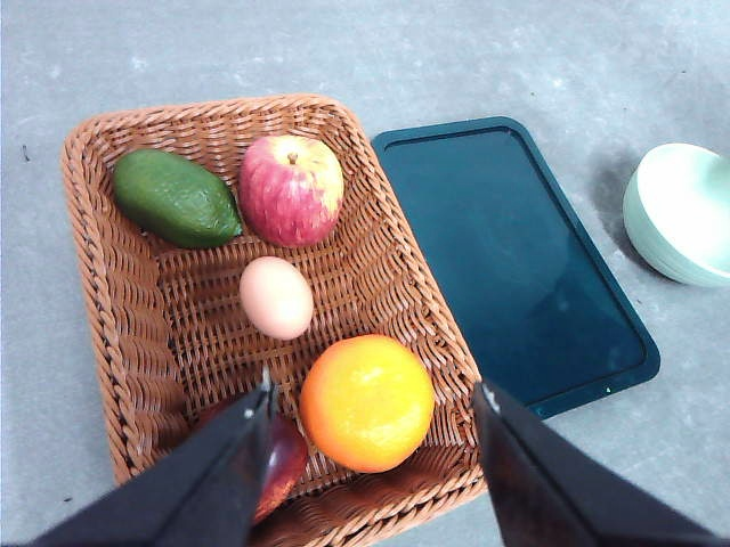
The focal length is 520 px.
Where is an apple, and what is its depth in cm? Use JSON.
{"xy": [290, 185], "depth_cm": 32.6}
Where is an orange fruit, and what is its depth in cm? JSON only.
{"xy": [366, 403], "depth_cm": 28.0}
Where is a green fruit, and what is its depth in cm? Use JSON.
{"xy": [165, 193], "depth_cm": 32.4}
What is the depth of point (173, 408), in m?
0.307
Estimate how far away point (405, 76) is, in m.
0.517
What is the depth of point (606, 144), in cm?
53.2
